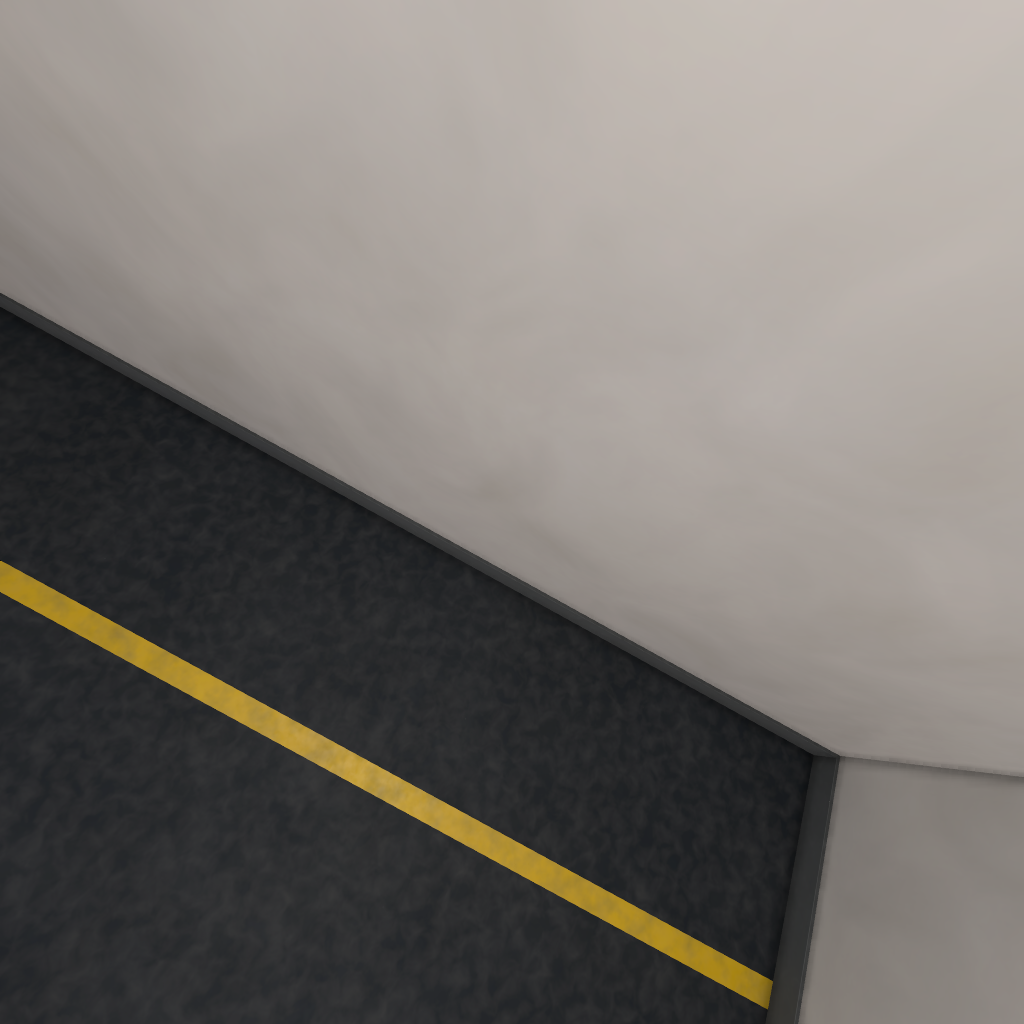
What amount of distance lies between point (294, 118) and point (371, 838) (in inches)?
61.55

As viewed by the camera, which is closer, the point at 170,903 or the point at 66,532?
the point at 170,903

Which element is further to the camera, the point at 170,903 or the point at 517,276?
the point at 170,903

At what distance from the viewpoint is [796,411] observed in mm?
599

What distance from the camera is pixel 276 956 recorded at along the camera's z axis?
1214 millimetres

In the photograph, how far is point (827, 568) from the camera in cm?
82.5

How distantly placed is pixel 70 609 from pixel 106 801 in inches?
20.77

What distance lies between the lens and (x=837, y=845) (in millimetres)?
1462

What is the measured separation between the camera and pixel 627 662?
5.482ft

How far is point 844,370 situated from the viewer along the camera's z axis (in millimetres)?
529

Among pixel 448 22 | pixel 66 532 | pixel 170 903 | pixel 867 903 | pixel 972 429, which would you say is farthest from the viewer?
pixel 66 532

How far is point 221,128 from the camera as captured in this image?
63.8 cm

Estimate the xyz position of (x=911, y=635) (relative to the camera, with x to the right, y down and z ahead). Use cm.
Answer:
(71.3, 22.1, 87.5)

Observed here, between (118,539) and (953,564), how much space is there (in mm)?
1971

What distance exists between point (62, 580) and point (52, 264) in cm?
84.7

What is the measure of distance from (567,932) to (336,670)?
97.6cm

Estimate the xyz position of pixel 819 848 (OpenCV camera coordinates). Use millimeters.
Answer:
(939, 1028, 1496)

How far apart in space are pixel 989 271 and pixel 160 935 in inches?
75.18

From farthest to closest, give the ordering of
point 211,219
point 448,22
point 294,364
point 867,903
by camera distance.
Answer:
1. point 867,903
2. point 294,364
3. point 211,219
4. point 448,22

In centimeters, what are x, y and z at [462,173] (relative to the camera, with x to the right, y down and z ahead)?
(-5.5, -37.3, 54.0)

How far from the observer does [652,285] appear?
1.798 feet

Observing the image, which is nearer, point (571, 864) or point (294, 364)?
point (294, 364)

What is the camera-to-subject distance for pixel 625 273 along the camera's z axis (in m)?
0.55
